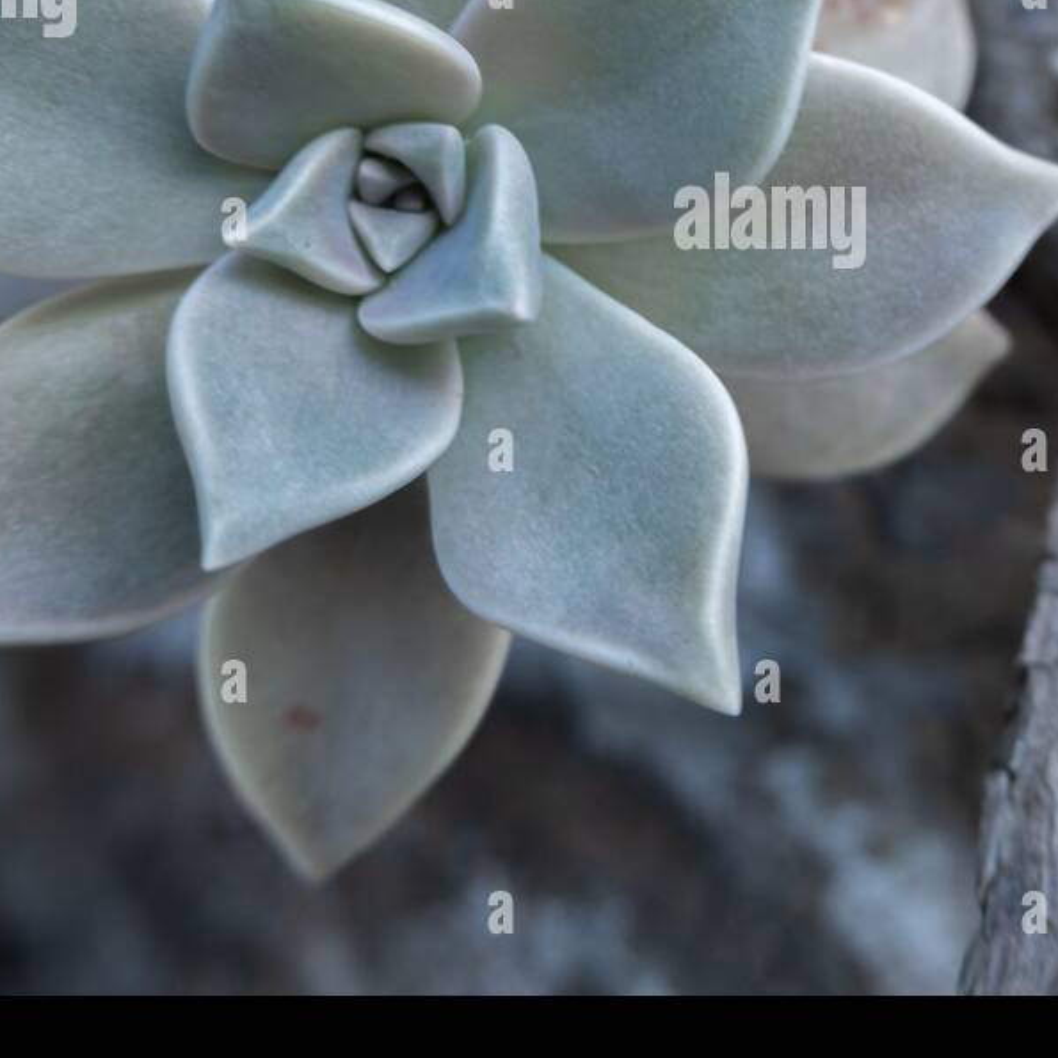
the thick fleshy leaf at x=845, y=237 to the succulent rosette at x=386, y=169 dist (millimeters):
33
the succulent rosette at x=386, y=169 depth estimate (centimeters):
14.0
